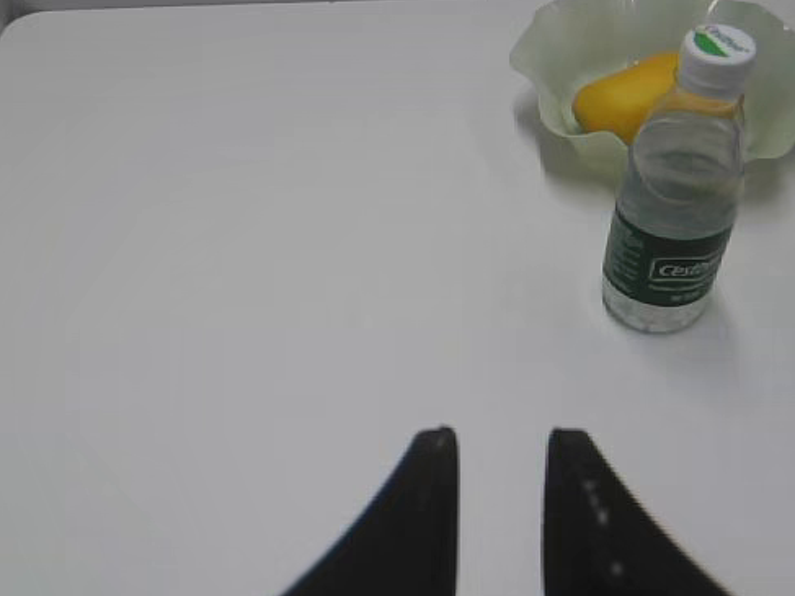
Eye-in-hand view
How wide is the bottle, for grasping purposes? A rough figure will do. The real-world width of the bottle is close to 0.05 m.
